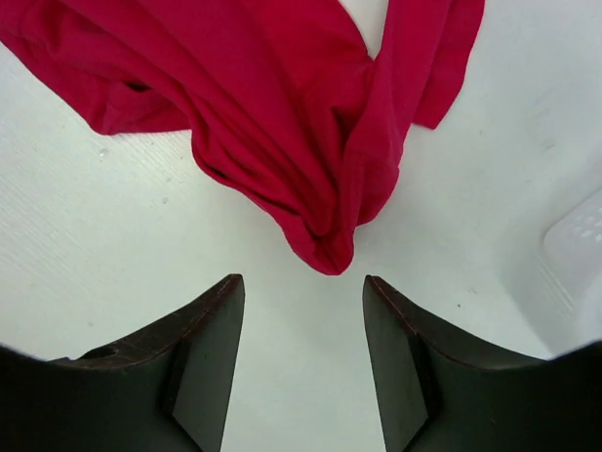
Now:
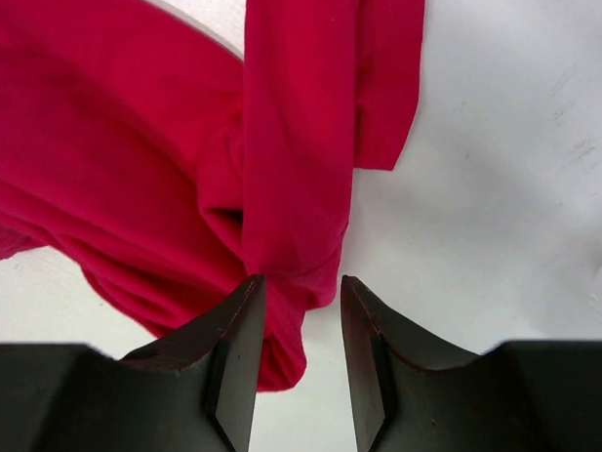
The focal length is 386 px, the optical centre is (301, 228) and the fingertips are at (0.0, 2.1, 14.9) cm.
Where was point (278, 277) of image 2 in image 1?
[367, 170]
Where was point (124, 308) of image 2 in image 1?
[231, 179]
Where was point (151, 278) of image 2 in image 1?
[261, 157]
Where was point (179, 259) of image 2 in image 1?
[290, 145]
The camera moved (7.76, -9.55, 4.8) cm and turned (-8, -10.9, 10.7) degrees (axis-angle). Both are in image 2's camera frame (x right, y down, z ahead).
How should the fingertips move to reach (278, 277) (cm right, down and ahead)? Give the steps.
In image 1: (367, 170)
Lens distortion: small
Without the rotation = (367, 170) rotated by (8, 10.9, -10.7) degrees = (431, 89)
Parallax in y = 89 - 277 = -188 px
Pixels from centre = 89 - 228 = -139 px
Depth = (focal length · move down - pixels from centre · move ahead) / parallax = (386 · (-9.55) - (-139) · 4.8) / (-188) = (-3686.3 - (-667.2)) / (-188) = -3019.1 / (-188) = 16.1 cm
Right of the camera = (x - centre x) · depth / focal length = (278 - 301) · 16.1 / 386 = -1.0 cm
Down from the camera = (y - centre y) · depth / focal length = (277 - 228) · 16.1 / 386 = 2.0 cm
Offset = (right, down, depth) - fingertips = (-1.0, 2.0, 16.1) - (0.0, 2.1, 14.9) = (-1.0, -0.1, 1.2) cm
Between the fingers? maybe
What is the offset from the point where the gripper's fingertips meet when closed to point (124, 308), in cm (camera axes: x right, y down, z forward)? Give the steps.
In image 1: (231, 179)
Lens distortion: small
Without the rotation = (231, 179) rotated by (8, 10.9, -10.7) degrees = (291, 132)
Parallax in y = 132 - 308 = -176 px
Pixels from centre = 132 - 228 = -96 px
Depth = (focal length · move down - pixels from centre · move ahead) / parallax = (386 · (-9.55) - (-96) · 4.8) / (-176) = (-3686.3 - (-460.8)) / (-176) = -3225.5 / (-176) = 18.3 cm
Right of the camera = (x - centre x) · depth / focal length = (124 - 301) · 18.3 / 386 = -8.4 cm
Down from the camera = (y - centre y) · depth / focal length = (308 - 228) · 18.3 / 386 = 3.8 cm
Offset = (right, down, depth) - fingertips = (-8.4, 3.8, 18.3) - (0.0, 2.1, 14.9) = (-8.4, 1.7, 3.4) cm
Between the fingers? no
